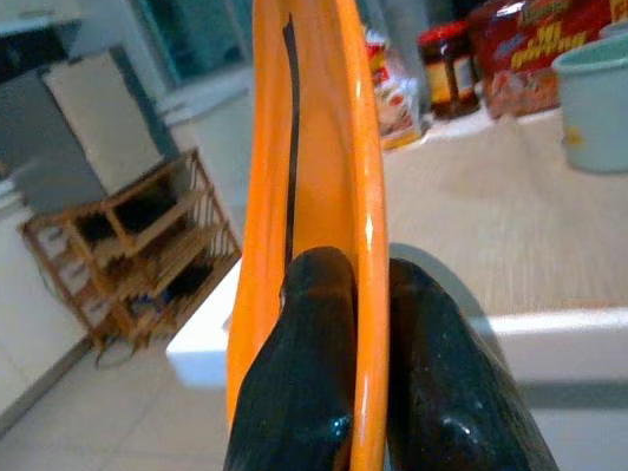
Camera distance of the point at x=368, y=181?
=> Its depth is about 7.3 centimeters.
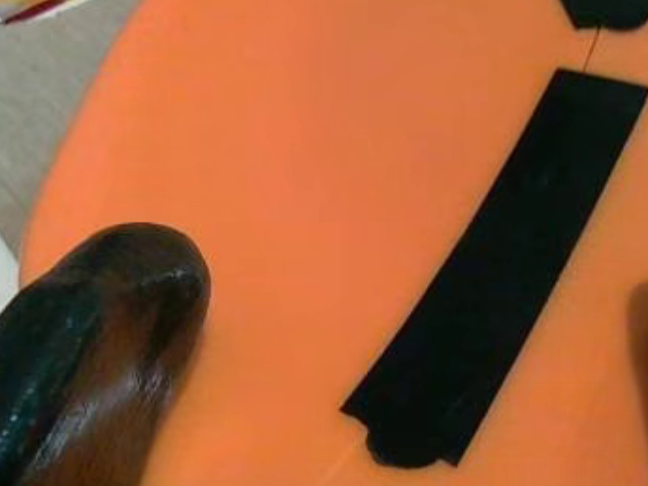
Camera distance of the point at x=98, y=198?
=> Its depth is about 12.4 centimeters.
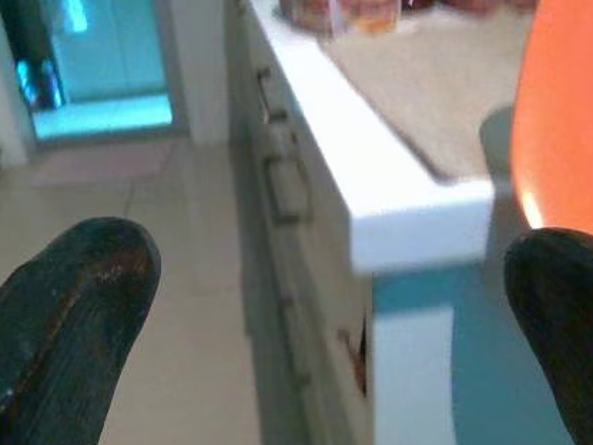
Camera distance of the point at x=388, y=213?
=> Its depth is about 26.7 centimeters.
